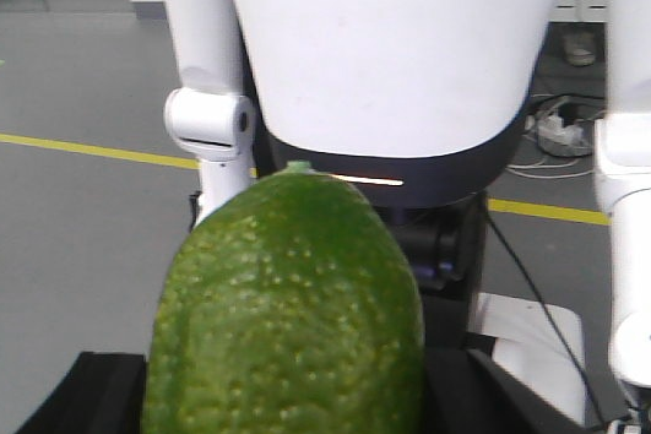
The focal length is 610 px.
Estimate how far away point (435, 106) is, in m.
0.523
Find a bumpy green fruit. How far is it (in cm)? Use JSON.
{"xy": [281, 432], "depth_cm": 9.6}
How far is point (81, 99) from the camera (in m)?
3.112
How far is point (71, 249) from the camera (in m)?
2.058
